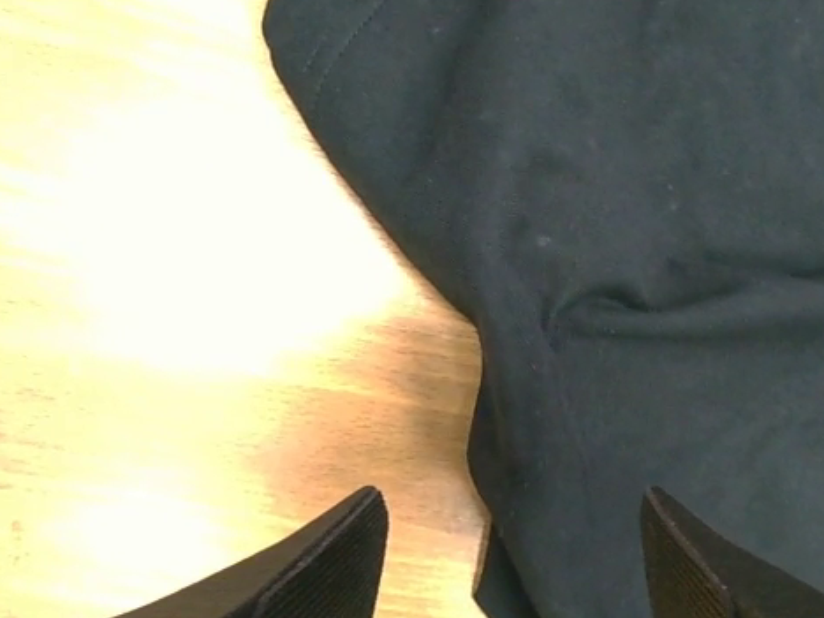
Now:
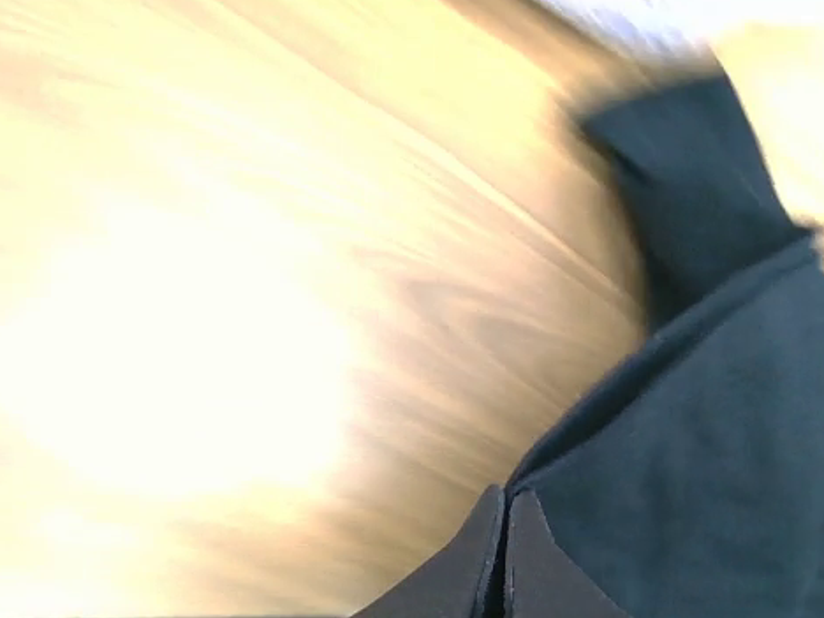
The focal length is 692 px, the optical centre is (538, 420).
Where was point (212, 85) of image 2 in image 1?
out of view
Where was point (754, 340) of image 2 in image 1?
out of view
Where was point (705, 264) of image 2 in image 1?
out of view
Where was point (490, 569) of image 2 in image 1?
on the gripper
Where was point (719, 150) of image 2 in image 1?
out of view
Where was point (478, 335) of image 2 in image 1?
out of view
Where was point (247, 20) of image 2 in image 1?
out of view
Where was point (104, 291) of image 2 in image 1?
out of view
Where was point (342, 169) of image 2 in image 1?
out of view
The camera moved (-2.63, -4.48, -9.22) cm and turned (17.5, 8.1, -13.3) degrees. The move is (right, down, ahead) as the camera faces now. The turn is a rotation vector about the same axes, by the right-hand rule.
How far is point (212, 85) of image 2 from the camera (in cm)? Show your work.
In image 1: out of view, so can't triangulate
Estimated depth ≈ 27.0 cm
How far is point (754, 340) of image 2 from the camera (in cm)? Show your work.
In image 1: out of view, so can't triangulate
Estimated depth ≈ 34.1 cm
